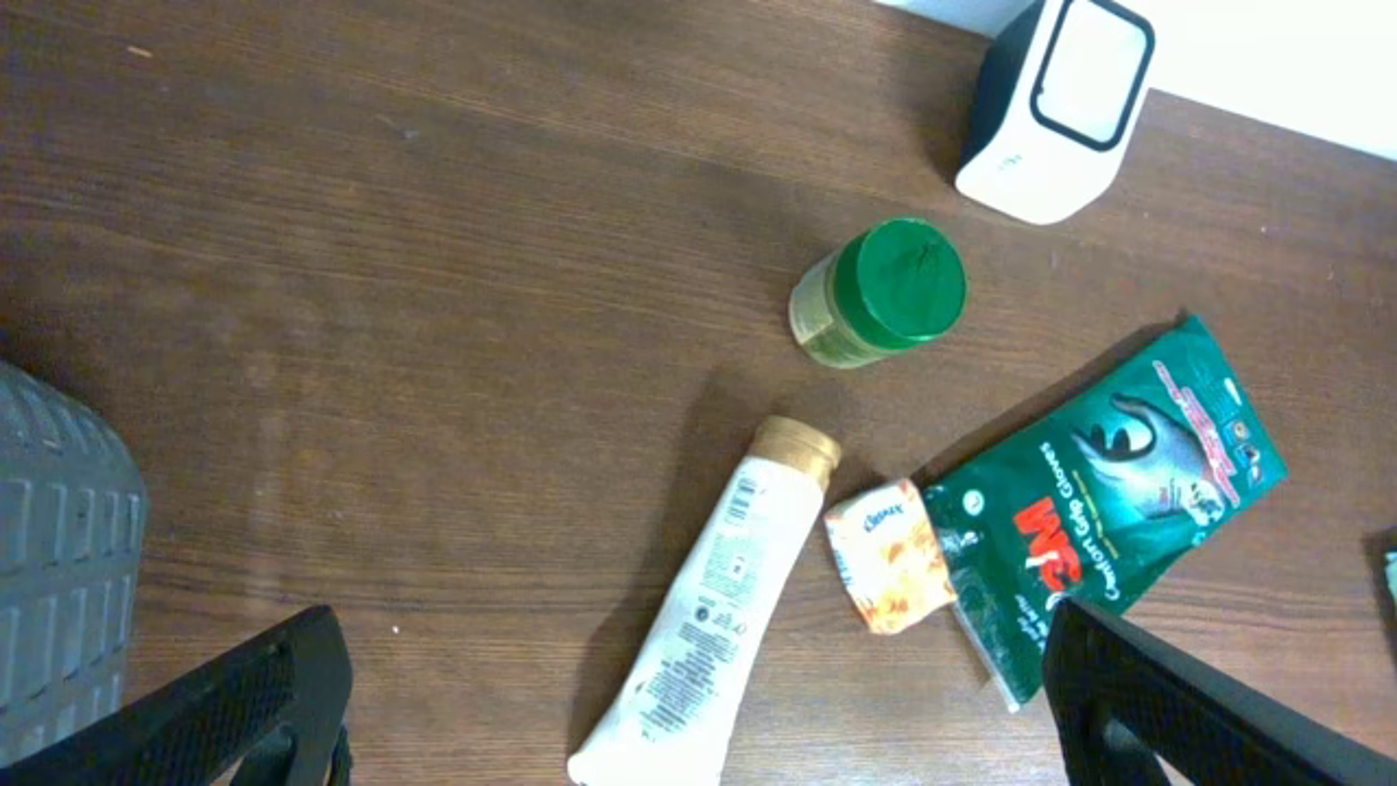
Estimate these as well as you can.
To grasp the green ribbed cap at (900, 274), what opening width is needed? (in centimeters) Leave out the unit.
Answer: 7.0
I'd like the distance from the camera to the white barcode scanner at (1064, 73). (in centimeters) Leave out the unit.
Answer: 43.1
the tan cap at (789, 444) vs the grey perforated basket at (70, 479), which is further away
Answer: tan cap
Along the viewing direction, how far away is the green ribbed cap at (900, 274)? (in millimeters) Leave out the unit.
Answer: 360
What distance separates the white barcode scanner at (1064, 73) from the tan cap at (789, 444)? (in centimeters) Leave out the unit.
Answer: 29.1
